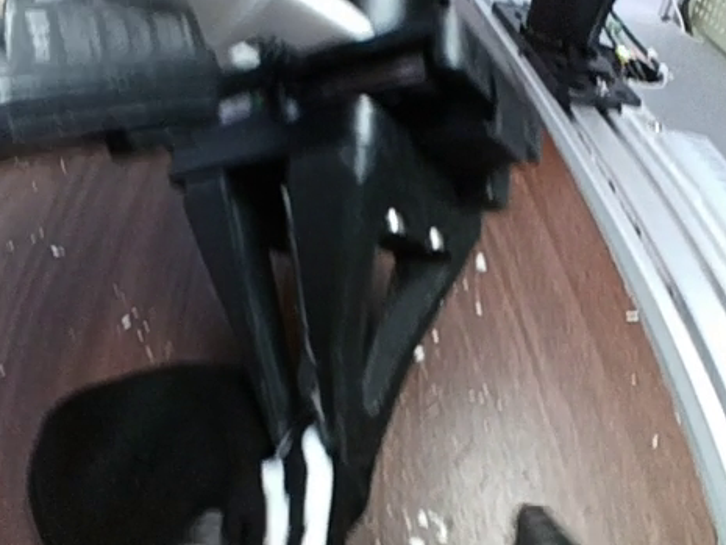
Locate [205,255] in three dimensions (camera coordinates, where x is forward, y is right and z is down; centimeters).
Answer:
(13.6, -4.2, -0.5)

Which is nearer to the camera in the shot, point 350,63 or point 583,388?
point 350,63

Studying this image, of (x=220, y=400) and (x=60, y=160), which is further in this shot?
(x=60, y=160)

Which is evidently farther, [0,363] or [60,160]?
[60,160]

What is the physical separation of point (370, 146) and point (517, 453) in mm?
108

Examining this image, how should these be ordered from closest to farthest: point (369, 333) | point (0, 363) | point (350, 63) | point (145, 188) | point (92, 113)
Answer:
point (92, 113) → point (350, 63) → point (369, 333) → point (0, 363) → point (145, 188)

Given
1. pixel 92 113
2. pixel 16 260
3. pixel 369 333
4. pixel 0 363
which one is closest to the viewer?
pixel 92 113

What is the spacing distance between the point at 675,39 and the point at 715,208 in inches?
14.03

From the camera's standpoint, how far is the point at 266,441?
0.465 ft

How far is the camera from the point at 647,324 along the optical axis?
0.641ft

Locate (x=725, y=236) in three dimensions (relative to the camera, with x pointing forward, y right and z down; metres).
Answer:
(0.238, 0.196, -0.019)

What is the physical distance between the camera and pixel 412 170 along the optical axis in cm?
11.9

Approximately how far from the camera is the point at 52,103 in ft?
0.203

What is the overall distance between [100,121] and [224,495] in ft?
0.343

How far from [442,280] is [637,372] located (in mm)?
96

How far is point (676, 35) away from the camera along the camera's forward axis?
1.645 feet

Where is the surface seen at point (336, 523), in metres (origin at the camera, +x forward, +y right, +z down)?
(0.115, -0.006, 0.060)

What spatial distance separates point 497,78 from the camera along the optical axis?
11.3 centimetres

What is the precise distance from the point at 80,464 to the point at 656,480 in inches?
7.20

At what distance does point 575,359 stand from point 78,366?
17.8cm

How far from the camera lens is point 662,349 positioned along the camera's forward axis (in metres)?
0.187

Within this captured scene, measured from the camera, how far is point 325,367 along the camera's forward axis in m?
0.118

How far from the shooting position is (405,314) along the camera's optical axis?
142mm
